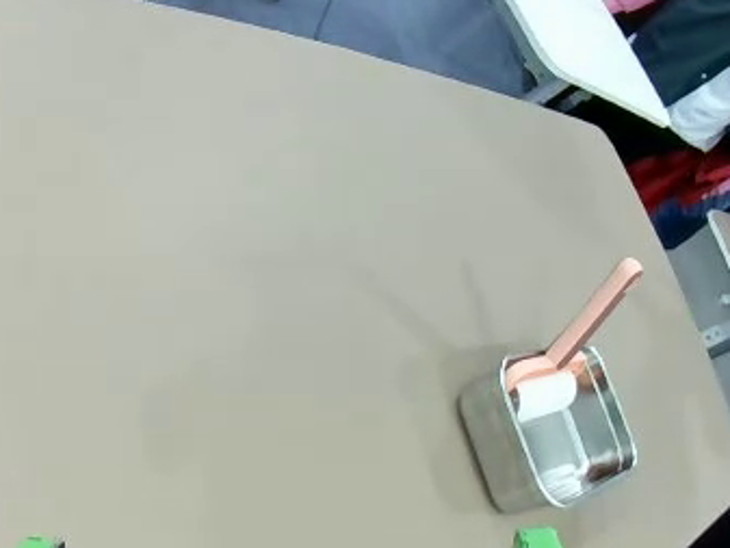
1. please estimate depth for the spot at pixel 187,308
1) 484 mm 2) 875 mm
1)
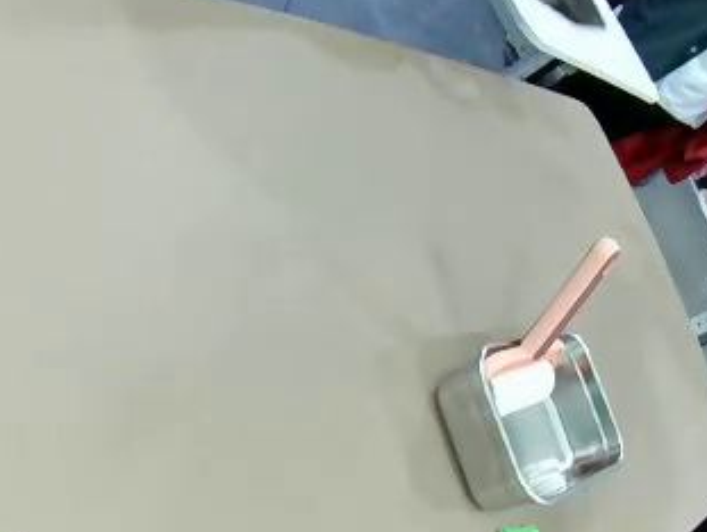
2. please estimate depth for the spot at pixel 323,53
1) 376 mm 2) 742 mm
2)
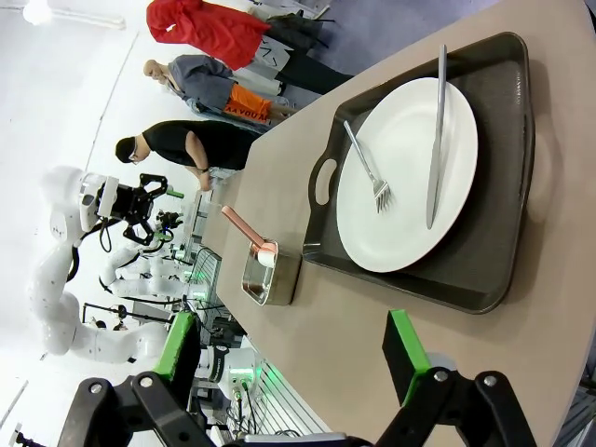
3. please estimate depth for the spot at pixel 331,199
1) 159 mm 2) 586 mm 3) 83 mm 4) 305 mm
2)
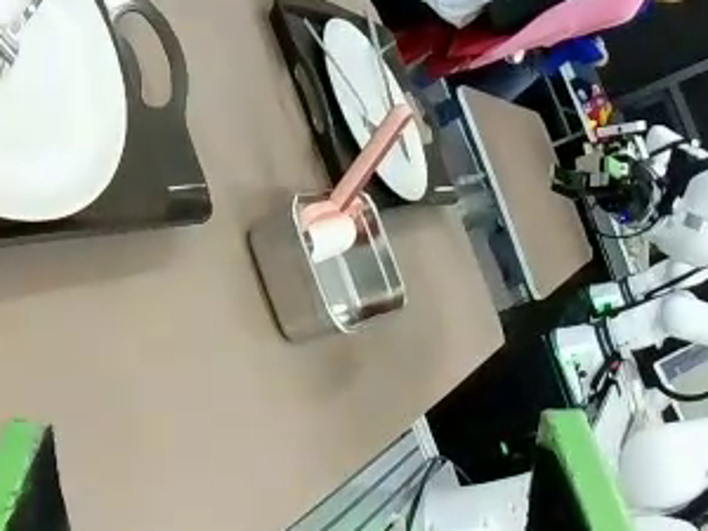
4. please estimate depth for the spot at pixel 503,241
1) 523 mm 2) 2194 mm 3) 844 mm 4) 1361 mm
2)
